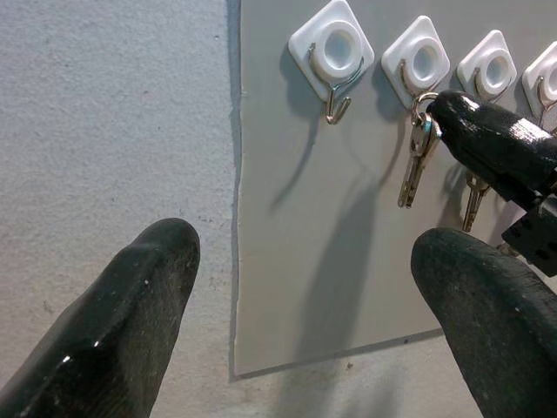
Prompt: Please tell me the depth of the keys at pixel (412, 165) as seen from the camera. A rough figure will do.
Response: It's roughly 22 cm from the lens.

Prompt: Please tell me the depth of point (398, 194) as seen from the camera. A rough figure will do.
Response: It's roughly 24 cm from the lens.

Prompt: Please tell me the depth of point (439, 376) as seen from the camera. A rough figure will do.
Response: It's roughly 31 cm from the lens.

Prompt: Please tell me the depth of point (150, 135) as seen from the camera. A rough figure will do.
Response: It's roughly 18 cm from the lens.

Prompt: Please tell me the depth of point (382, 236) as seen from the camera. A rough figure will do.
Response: It's roughly 25 cm from the lens.

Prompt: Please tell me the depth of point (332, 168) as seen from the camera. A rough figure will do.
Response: It's roughly 22 cm from the lens.

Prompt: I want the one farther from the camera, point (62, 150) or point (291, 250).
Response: The more distant is point (291, 250).

